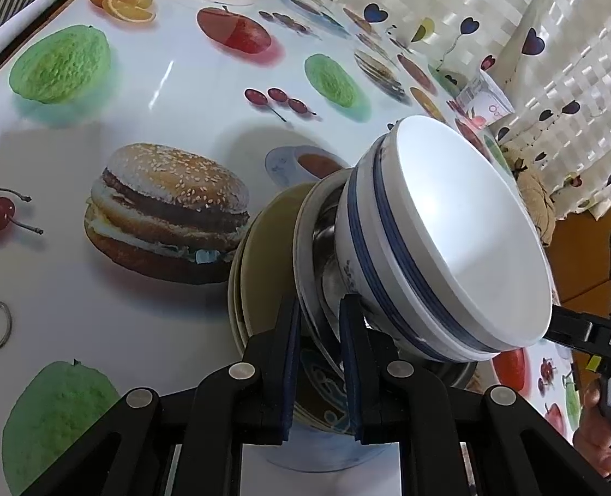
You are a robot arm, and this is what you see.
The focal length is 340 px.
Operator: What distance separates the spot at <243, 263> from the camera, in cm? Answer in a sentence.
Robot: The distance from the camera to the spot at <243, 263> is 14.9 centimeters.
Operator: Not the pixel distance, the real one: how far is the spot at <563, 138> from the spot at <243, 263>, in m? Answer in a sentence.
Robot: The spot at <563, 138> and the spot at <243, 263> are 1.149 meters apart.
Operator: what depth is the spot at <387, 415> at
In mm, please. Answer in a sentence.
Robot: From the viewpoint of this photo, the spot at <387, 415> is 70 millimeters away.
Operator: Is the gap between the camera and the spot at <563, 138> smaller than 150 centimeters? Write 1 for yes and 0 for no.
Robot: 1
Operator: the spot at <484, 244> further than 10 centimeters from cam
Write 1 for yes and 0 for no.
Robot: 1
